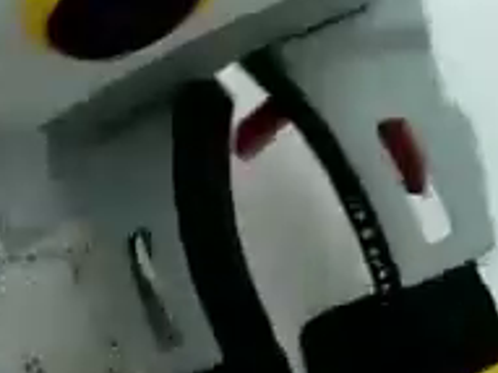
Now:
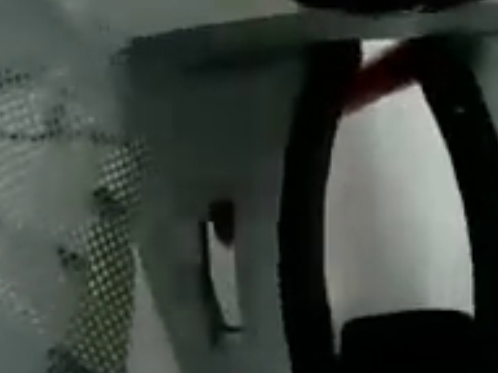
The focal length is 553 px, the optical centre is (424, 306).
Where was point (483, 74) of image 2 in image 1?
[294, 73]
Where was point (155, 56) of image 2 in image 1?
[68, 138]
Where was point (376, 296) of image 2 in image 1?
[329, 296]
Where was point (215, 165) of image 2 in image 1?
[124, 192]
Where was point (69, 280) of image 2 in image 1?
[91, 362]
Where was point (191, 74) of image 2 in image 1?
[93, 132]
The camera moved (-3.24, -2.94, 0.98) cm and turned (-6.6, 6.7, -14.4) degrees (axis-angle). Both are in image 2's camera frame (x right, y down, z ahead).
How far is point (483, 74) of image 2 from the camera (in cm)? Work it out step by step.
Match in image 1: (294, 73)
Lens distortion: too large to triangulate
Estimated depth ≈ 8.1 cm
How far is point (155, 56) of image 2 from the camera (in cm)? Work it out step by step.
Match in image 1: (68, 138)
Lens distortion: too large to triangulate
Estimated depth ≈ 7.1 cm
